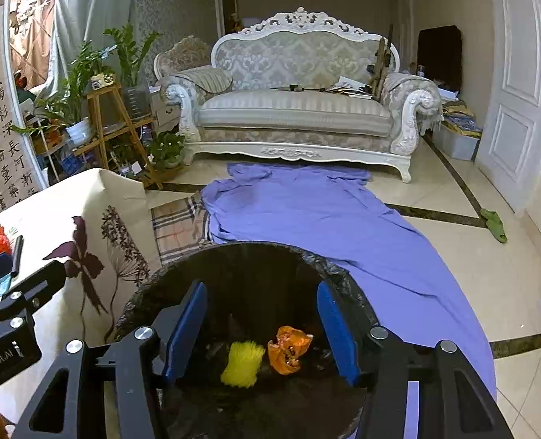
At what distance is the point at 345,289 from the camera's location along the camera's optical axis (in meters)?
0.247

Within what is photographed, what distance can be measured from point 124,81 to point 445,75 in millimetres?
3339

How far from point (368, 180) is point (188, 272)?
144.0 centimetres

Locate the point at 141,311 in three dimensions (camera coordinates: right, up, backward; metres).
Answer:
(-0.148, -0.106, -0.243)

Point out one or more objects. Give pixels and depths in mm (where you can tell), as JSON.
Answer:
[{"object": "purple cloth", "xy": [322, 222], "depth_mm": 1182}, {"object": "wooden stand", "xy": [114, 126], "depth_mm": 1178}, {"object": "panelled white door", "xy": [519, 98]}, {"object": "tiled floor", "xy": [503, 286]}, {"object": "ornate white carved sofa", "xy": [298, 98], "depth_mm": 1396}]

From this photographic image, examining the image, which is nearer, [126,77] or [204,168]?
[126,77]

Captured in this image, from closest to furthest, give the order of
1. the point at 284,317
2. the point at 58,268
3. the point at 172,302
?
the point at 58,268, the point at 172,302, the point at 284,317

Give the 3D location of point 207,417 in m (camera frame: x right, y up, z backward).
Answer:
(-0.057, -0.184, -0.170)

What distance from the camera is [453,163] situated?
176.9 cm

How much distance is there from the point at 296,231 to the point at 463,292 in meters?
0.839

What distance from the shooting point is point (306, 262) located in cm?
28.9

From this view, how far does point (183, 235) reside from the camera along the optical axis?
3.815 ft

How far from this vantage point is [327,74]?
172.0cm

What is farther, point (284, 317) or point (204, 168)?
point (204, 168)

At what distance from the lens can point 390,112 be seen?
129.6 centimetres

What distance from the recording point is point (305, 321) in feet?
1.042

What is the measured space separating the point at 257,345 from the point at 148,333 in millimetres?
277

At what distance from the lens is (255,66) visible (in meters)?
1.816
